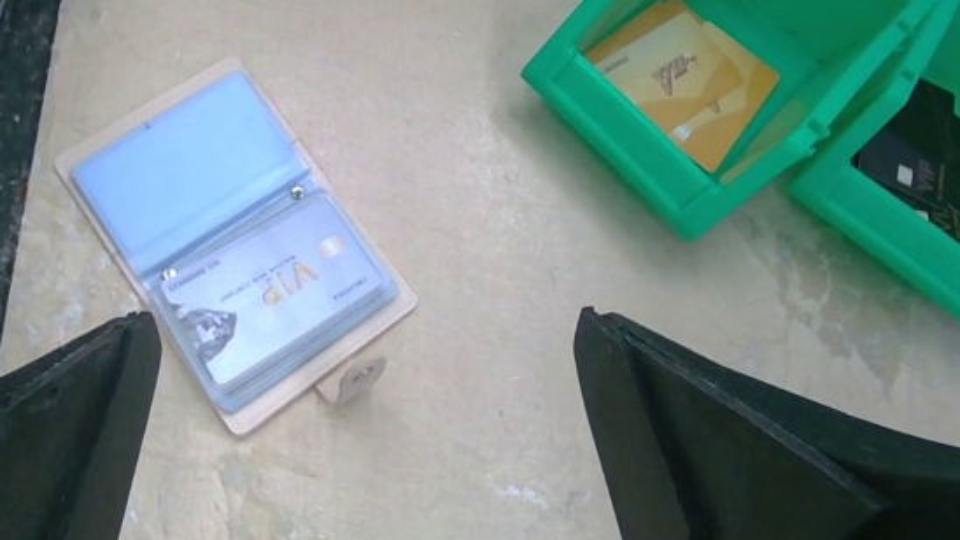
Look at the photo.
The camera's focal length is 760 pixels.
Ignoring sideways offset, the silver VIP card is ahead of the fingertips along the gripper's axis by 13.2 centimetres.
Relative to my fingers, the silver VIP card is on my left.
